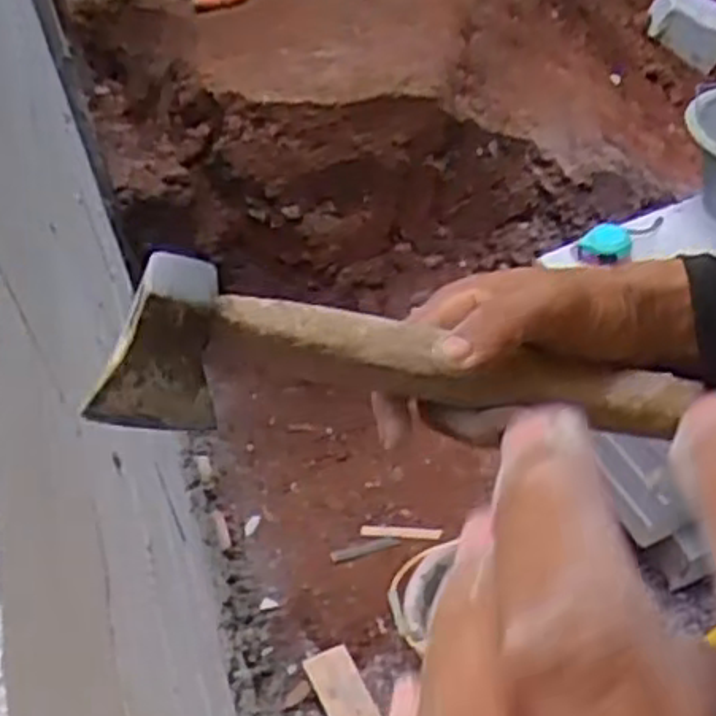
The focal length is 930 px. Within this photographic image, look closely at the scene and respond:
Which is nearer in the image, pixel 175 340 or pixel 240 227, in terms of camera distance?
pixel 175 340

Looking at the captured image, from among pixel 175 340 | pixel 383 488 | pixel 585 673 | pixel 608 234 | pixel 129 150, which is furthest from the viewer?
pixel 129 150

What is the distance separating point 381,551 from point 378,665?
24.0 centimetres

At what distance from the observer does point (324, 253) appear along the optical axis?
6.537ft

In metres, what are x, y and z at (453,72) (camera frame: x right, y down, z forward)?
(0.236, -0.692, 2.313)

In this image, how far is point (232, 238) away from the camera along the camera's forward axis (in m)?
2.000

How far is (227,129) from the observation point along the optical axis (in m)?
1.957

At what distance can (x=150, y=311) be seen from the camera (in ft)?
1.177

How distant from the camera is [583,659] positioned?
11.3 centimetres

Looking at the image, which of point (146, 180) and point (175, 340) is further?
point (146, 180)

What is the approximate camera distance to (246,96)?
197.1cm

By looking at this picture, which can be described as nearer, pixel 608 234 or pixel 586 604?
pixel 586 604

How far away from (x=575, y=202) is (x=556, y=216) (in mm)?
54

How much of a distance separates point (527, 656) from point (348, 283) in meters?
1.965

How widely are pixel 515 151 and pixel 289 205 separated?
1.903 feet

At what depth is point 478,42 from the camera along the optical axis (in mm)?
2485

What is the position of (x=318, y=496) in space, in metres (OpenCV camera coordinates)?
(-0.077, 0.276, 1.851)

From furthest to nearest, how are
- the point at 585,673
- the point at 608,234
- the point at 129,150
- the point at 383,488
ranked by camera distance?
1. the point at 129,150
2. the point at 383,488
3. the point at 608,234
4. the point at 585,673

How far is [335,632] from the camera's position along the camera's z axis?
1.627 metres

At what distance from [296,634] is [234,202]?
0.874 m

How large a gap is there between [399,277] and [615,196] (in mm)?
567

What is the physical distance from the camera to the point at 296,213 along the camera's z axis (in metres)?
1.957

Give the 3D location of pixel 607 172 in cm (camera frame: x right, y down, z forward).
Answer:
(58.1, -43.1, 216.3)
